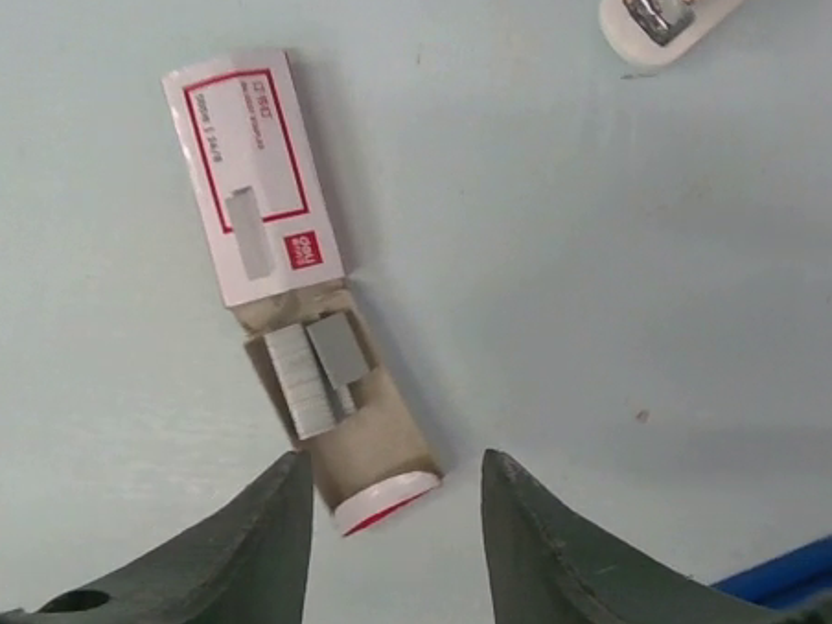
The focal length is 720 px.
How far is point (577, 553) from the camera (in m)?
0.091
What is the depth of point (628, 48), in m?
0.213
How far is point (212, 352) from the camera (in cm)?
23.6
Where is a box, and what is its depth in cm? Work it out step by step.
Pixel: (234, 104)
Edge pixels: (211, 60), (381, 517)
Size in pixels = sqrt((381 - 211)^2 + (517 - 60)^2) = 488 px
Actual size: about 14.8 cm
Depth = focal length * actual size / size in pixels = 720 * 14.8 / 488 = 21.8 cm
